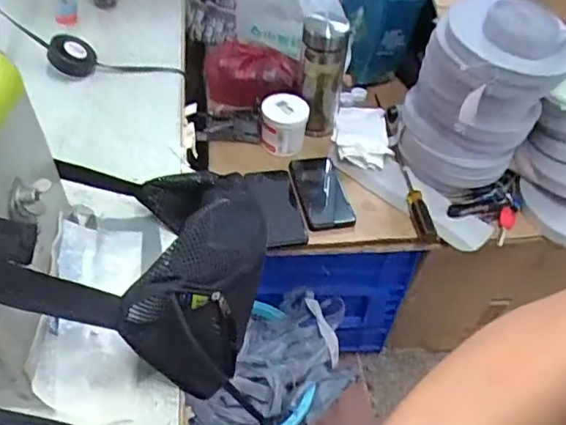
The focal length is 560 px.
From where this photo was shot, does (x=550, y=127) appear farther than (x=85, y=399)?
Yes

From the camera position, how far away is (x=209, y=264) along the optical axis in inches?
18.27

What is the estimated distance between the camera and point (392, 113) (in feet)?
3.42

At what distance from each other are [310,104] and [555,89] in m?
0.38

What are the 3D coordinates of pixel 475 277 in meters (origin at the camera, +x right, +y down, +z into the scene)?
(0.363, 0.122, 1.058)

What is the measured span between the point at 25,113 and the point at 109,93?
0.23 meters

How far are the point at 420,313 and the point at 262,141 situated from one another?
0.48 m

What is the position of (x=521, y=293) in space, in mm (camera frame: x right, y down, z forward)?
(477, 162, 1122)

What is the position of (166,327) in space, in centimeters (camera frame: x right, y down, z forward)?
(-8.0, 8.0, 38.7)

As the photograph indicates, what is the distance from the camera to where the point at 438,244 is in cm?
88.1

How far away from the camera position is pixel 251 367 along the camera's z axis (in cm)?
92.6

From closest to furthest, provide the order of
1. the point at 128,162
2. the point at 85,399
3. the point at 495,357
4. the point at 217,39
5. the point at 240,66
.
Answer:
the point at 495,357, the point at 85,399, the point at 128,162, the point at 240,66, the point at 217,39

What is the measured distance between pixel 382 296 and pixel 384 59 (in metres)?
0.44

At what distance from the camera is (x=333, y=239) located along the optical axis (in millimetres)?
835

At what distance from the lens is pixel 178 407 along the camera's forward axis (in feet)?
1.38

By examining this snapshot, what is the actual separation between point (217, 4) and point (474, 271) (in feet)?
2.32

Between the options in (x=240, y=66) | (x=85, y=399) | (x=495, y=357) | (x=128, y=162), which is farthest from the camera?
(x=240, y=66)

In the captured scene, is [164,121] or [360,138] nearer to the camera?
[164,121]

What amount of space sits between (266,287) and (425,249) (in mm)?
288

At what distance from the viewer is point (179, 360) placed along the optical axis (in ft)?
1.33

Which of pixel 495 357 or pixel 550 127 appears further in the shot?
pixel 550 127

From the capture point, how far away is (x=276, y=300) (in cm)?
101.7

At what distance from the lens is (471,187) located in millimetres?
921
